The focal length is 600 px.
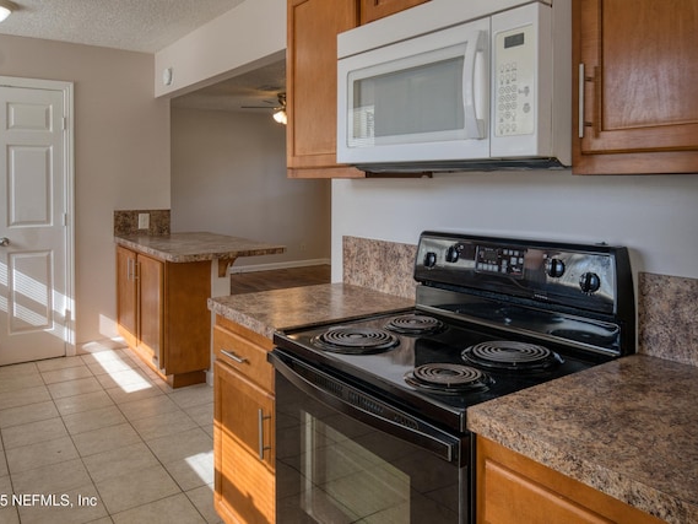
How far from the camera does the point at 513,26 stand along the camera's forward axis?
1303 millimetres

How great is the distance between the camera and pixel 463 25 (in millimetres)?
1421

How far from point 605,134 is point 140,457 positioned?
2.45m

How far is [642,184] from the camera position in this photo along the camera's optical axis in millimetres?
1428

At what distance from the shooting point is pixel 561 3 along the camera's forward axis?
1284 millimetres

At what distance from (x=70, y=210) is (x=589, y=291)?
12.6 ft

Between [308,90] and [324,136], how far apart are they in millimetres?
206

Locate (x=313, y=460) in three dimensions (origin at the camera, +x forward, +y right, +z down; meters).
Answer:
(1.55, -0.09, 0.51)

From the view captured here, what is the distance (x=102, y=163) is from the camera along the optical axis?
174 inches

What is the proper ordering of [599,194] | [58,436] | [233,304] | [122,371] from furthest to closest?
[122,371] > [58,436] > [233,304] > [599,194]

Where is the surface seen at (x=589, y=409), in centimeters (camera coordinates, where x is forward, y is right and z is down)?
(109, 44, 27)

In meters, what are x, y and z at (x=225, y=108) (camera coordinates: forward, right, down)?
(7.94, -1.64, -2.03)

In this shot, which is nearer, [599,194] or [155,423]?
[599,194]

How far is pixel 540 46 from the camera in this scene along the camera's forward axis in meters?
1.26

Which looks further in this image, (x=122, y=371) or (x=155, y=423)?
(x=122, y=371)

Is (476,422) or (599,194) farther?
(599,194)

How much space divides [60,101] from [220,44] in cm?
141

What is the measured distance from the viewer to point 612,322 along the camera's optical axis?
4.69 ft

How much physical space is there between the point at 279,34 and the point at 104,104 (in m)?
2.03

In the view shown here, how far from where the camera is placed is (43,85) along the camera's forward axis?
4.15 meters

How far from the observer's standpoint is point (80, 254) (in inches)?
172

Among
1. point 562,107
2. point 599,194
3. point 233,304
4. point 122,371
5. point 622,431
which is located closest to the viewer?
point 622,431

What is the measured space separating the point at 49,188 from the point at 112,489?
2514mm
